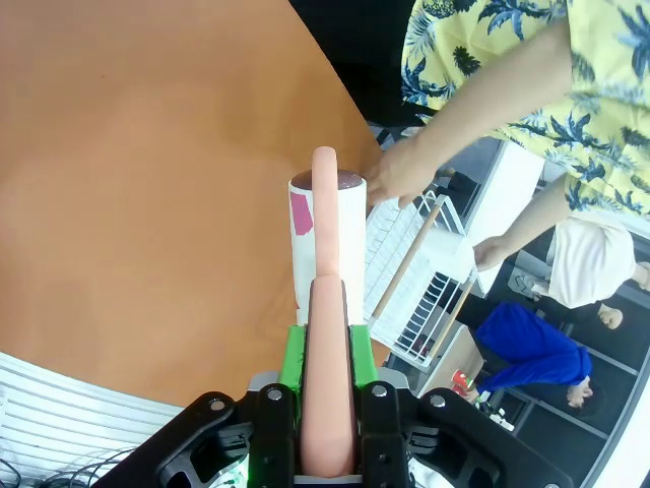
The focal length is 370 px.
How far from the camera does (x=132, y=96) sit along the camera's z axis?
348 millimetres

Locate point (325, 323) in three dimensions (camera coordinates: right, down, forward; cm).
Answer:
(0.1, 2.8, 13.8)

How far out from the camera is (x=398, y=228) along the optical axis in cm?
84.1

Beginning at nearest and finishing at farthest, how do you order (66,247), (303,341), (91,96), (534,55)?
1. (303,341)
2. (91,96)
3. (66,247)
4. (534,55)

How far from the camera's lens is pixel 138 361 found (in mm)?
466

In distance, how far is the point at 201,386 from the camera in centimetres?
56.9

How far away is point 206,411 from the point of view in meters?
0.097

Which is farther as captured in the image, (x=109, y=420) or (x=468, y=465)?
(x=109, y=420)

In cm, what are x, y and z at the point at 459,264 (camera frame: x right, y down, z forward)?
(32.4, 3.6, 84.3)

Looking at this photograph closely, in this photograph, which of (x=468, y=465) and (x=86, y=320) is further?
(x=86, y=320)

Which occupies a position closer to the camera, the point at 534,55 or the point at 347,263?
the point at 347,263

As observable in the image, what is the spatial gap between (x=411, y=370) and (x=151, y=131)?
2.325 m

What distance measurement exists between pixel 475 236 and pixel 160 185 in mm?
1055

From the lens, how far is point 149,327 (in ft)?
1.523

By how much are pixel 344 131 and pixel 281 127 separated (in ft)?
0.449

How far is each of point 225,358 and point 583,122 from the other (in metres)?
0.702

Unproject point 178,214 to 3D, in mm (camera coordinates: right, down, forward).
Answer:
(-186, -45, 445)

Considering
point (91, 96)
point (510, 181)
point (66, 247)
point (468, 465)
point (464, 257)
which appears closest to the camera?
point (468, 465)

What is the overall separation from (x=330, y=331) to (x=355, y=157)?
21.77 inches

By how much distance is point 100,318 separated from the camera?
405 millimetres

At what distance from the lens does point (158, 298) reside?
462 millimetres

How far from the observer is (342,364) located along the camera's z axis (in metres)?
0.122

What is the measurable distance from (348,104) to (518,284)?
8.469 ft
